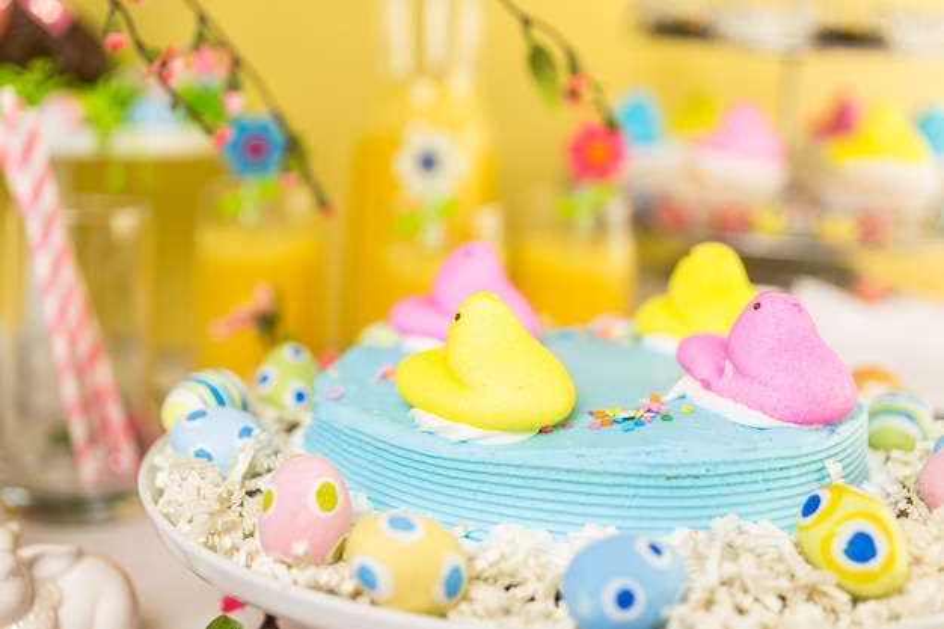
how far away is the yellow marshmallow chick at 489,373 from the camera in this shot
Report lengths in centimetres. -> 55.1 centimeters
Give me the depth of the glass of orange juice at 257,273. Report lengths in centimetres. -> 88.6 centimeters
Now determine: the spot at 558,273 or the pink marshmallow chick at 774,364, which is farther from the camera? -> the spot at 558,273
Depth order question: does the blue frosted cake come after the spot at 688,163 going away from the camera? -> no
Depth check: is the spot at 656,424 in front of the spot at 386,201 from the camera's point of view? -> yes
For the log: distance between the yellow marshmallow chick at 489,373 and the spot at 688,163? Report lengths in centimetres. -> 52.3 centimeters
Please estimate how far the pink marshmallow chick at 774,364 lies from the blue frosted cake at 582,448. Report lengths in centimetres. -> 6.5 centimeters
